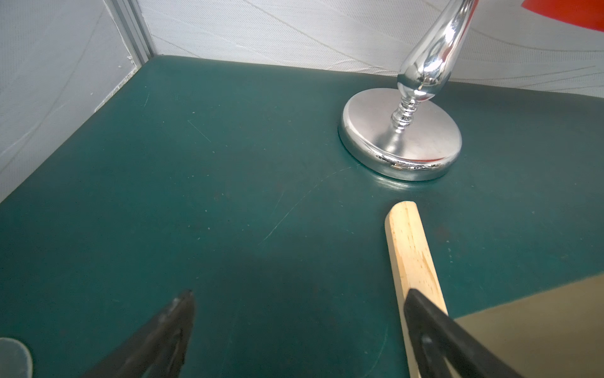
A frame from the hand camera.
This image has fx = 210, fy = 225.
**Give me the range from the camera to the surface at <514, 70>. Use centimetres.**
37.0 cm

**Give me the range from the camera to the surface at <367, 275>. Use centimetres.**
17.5 cm

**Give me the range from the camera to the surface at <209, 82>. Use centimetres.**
33.3 cm

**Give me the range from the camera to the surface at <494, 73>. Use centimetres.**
37.5 cm

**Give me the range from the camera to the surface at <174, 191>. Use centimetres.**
21.0 cm

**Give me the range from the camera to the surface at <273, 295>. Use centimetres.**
16.2 cm

